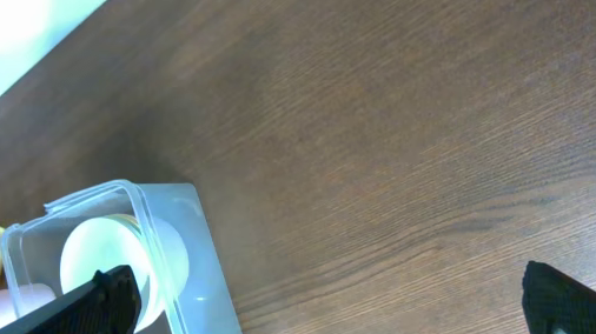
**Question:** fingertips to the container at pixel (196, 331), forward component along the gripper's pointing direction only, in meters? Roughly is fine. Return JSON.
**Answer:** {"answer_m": 0.16}

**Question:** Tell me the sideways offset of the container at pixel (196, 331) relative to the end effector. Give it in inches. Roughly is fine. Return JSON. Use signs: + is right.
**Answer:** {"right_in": -4}

